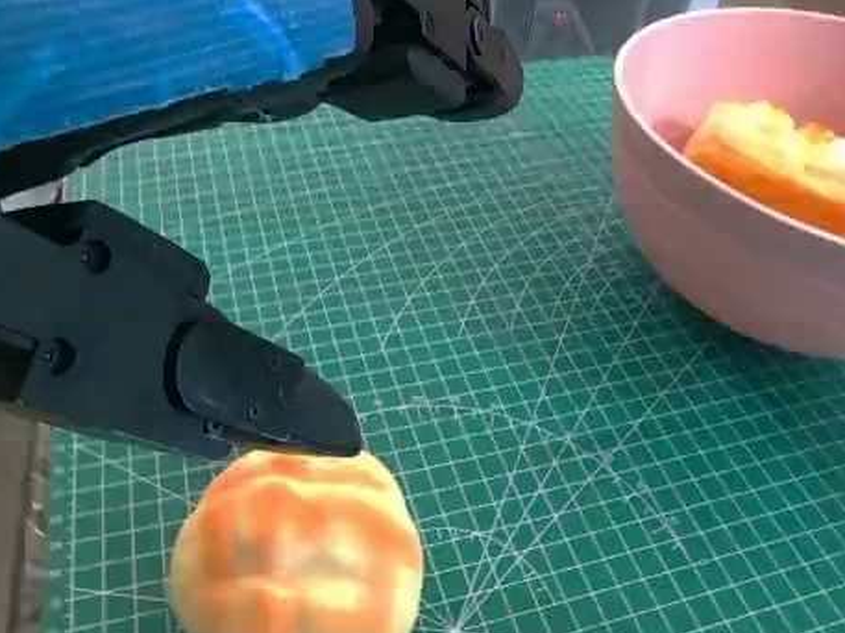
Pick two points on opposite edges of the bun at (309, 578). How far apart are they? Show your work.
Actual size ≈ 6.9 cm
Edge pixels: (169, 578), (422, 578)
Size in pixels = 422 − 169 = 253 px
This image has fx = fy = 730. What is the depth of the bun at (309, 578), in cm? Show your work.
Depth = focal length × actual size / size in pixels = 730 × 6.9 / 253 = 19.9 cm
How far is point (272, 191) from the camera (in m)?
0.383
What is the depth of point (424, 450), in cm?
27.3
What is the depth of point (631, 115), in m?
0.271
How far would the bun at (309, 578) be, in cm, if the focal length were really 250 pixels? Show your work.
Depth = focal length × actual size / size in pixels = 250 × 6.9 / 253 = 6.8 cm
